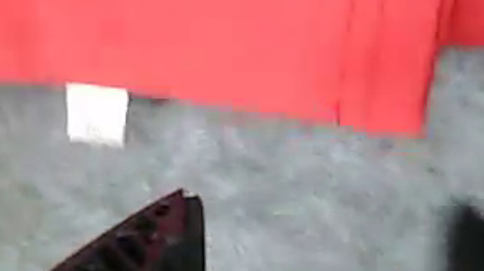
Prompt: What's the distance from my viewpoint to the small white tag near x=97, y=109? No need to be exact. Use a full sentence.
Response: Measured from the camera, the small white tag near x=97, y=109 is 20 centimetres away.

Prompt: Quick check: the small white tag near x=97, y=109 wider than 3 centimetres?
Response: Nope.

